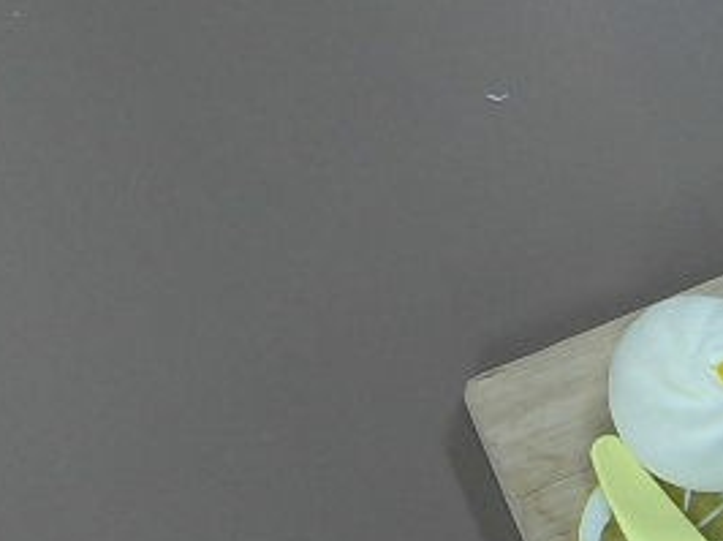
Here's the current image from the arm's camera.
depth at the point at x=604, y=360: 411 mm.
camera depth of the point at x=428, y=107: 454 mm.
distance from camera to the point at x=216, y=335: 435 mm.
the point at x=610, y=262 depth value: 436 mm.
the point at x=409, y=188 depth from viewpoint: 446 mm.
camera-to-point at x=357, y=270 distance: 439 mm.
